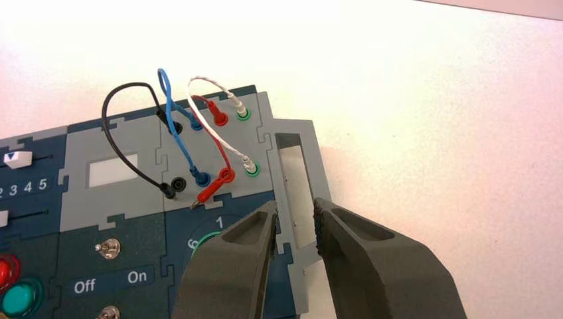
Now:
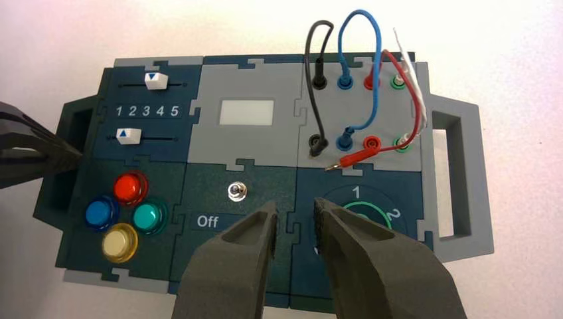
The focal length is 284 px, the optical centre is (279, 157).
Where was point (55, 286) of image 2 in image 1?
out of view
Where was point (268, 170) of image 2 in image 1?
[138, 221]
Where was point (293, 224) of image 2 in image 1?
[167, 267]
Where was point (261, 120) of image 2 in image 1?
[127, 175]
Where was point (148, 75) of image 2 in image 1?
[7, 156]
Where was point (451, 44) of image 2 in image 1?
[309, 66]
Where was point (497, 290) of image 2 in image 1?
hidden
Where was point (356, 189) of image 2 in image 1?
[219, 219]
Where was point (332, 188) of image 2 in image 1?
[198, 224]
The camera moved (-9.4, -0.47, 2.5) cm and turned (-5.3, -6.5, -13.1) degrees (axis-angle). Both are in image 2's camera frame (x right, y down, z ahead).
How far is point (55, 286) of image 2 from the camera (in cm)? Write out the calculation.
In image 1: out of view, so can't triangulate
Depth: about 33.3 cm
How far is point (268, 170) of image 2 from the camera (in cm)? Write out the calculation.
In image 1: (138, 221)
Lens distortion: small
Without the rotation = (138, 221) rotated by (5.3, 6.5, 13.1) degrees = (170, 164)
Parallax in x = 170 - 268 = -98 px
Pixels from centre = 170 - 279 = -109 px
Depth = (focal length * move right - pixels from centre * move ahead) / parallax = (284 * (-9.4) - (-109) * 2.5) / (-98) = (-2669.6 - (-272.5)) / (-98) = -2397.1 / (-98) = 24.5 cm
